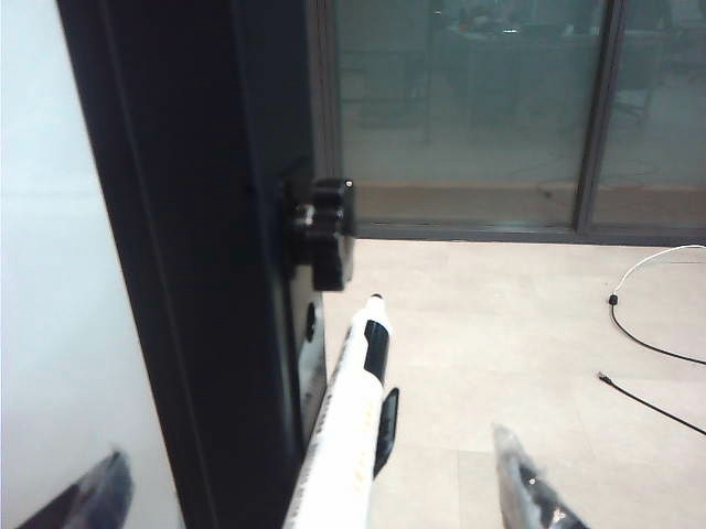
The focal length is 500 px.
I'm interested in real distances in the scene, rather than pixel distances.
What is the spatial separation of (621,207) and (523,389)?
113.5 centimetres

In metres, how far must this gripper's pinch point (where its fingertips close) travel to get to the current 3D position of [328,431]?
0.017

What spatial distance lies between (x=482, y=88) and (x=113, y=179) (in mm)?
2032

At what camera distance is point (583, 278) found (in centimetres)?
188.9

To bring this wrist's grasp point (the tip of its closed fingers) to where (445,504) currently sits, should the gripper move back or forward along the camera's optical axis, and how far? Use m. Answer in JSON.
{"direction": "forward", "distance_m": 0.943}

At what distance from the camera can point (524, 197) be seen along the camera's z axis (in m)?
2.121

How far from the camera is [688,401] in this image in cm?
127.9

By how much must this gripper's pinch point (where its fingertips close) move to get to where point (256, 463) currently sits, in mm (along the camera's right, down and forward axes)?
(-13, 6, 12)

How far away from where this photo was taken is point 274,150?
85 mm

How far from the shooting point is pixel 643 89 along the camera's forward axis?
1.875m

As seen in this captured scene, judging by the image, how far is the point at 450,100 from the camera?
6.478 feet

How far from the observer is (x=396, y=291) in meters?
1.833

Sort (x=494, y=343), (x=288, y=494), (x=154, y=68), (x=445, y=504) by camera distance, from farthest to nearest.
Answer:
(x=494, y=343) → (x=445, y=504) → (x=288, y=494) → (x=154, y=68)

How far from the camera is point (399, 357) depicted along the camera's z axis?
4.876 ft

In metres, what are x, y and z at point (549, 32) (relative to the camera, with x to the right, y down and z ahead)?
(0.692, -0.838, 1.830)

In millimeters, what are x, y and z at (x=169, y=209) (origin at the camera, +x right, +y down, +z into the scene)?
(-31, -9, 83)

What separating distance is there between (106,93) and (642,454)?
1334 millimetres

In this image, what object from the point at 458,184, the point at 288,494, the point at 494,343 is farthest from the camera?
the point at 458,184

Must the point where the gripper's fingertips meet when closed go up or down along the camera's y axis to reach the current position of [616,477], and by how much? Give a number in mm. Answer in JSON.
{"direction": "down", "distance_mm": 424}

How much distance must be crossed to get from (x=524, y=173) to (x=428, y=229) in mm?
455

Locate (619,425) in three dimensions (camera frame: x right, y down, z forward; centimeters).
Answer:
(62.6, 39.3, 121.3)

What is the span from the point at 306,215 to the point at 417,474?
112.9 cm

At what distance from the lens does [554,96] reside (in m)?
1.928

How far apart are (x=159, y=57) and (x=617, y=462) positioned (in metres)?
1.294

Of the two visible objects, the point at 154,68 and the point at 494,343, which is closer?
the point at 154,68

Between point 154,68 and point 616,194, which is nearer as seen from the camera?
point 154,68
